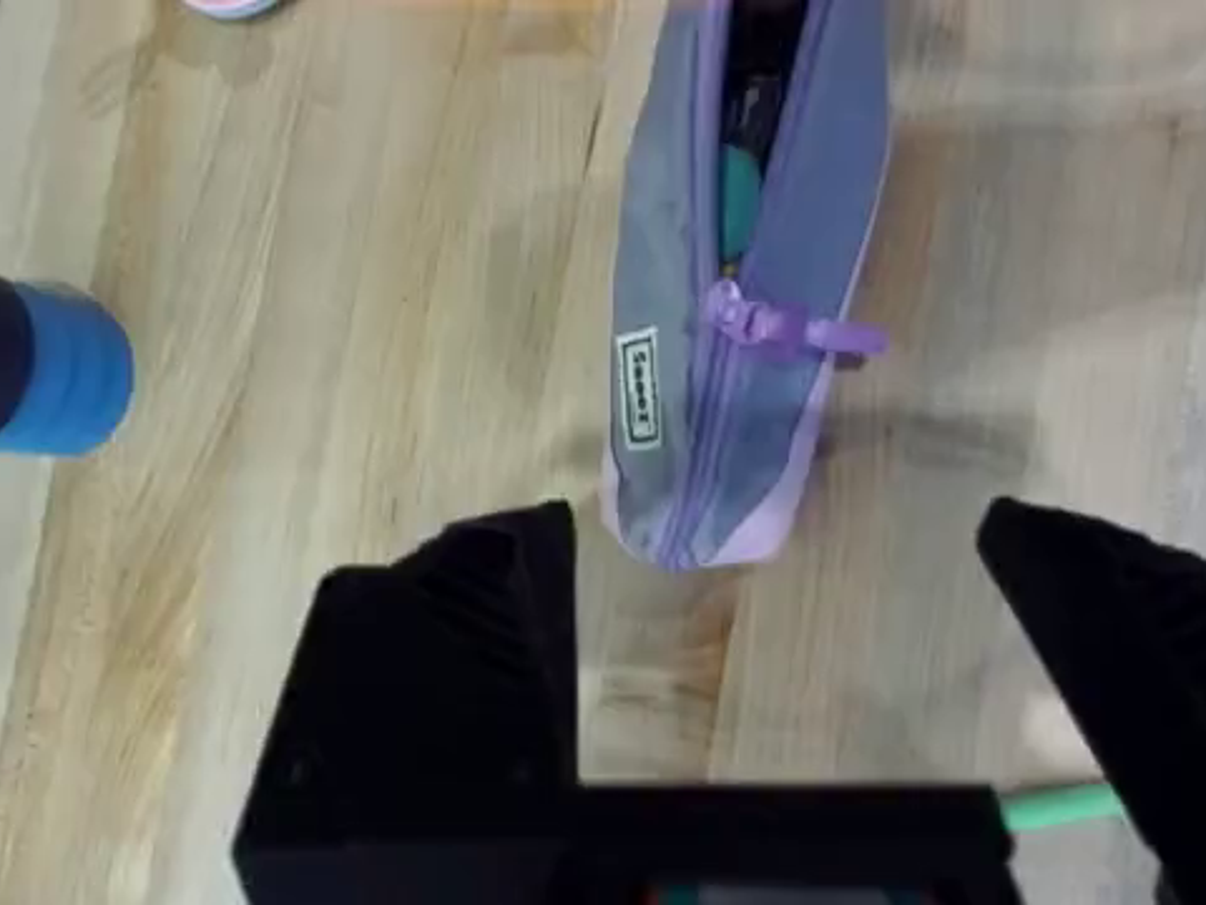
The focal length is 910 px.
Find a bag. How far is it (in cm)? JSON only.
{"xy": [732, 335], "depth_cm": 25.5}
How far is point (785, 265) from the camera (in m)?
0.267
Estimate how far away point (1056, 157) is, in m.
0.333
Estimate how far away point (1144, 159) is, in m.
0.326
